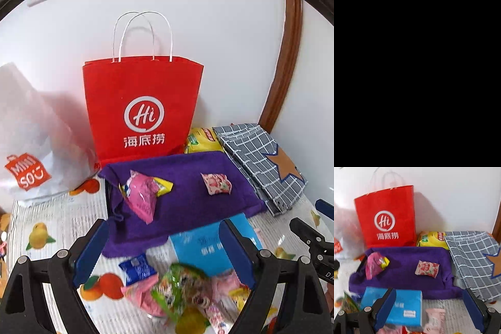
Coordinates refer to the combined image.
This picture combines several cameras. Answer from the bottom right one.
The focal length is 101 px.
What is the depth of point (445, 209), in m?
0.42
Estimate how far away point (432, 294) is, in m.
0.26
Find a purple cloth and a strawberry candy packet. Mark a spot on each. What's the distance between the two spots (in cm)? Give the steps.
Purple cloth: pixel (407, 272), depth ≈ 34.8 cm
Strawberry candy packet: pixel (427, 269), depth ≈ 33.8 cm
Difference across the image ≈ 6.9 cm
Depth difference = 34.8 − 33.8 = 1.0 cm
Total distance = √(difference across the image² + depth difference²) = √(6.9² + 1.0²) = 7.0 cm
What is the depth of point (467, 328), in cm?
21.1
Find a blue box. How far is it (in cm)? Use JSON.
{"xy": [404, 309], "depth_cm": 19.7}
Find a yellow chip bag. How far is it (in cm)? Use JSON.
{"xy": [432, 239], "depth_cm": 43.8}
